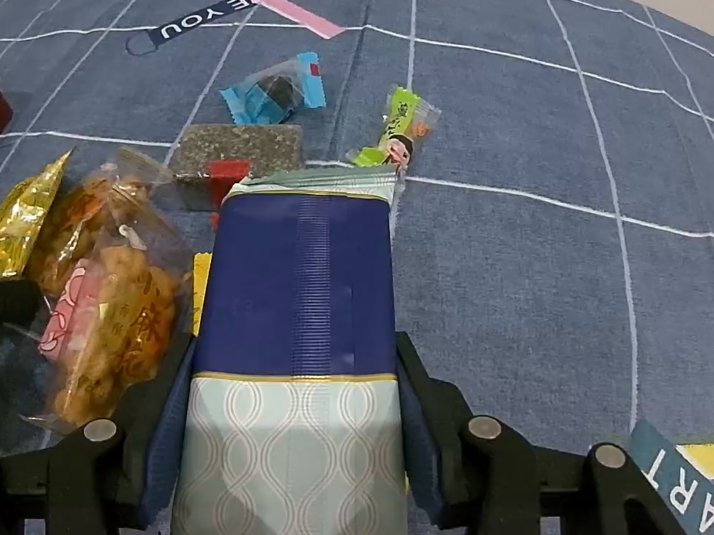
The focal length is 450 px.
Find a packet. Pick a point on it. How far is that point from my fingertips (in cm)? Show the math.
Where the fingertips would meet: pixel (295, 351), depth ≈ 12.9 cm
Packet: pixel (270, 95), depth ≈ 22.9 cm
Forward = object depth − fingertip depth = 22.9 − 12.9 = 10.0 cm
Right of the fingertips ≈ -1.2 cm
Down from the fingertips ≈ -10.7 cm
Total distance = √(forward² + right² + down²) = √(10.0² + (-1.2)² + (-10.7)²) = 14.7 cm
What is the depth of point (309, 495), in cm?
8.3
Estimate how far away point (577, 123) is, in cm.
22.9
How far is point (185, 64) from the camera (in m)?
0.287
